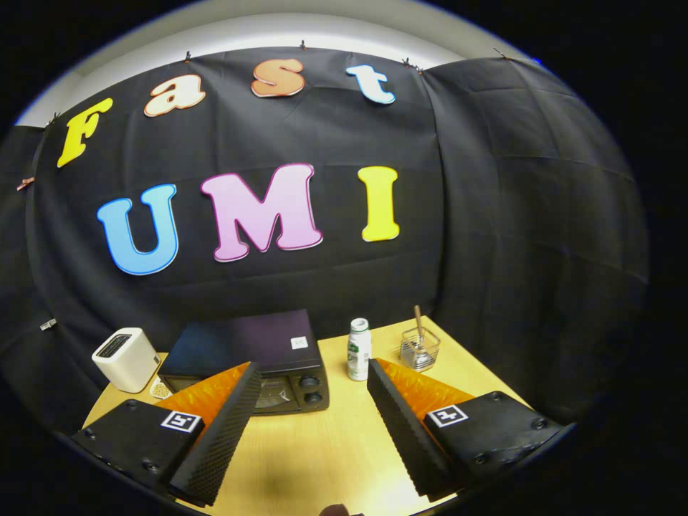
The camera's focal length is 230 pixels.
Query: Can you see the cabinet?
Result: No.
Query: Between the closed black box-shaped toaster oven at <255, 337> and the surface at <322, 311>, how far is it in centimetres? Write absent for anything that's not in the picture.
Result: About 46.3 cm apart.
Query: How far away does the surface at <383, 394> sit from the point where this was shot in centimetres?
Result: Looks like 10.4 cm.
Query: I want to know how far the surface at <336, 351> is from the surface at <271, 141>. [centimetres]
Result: Approximately 83.7 cm.
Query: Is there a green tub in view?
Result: No.
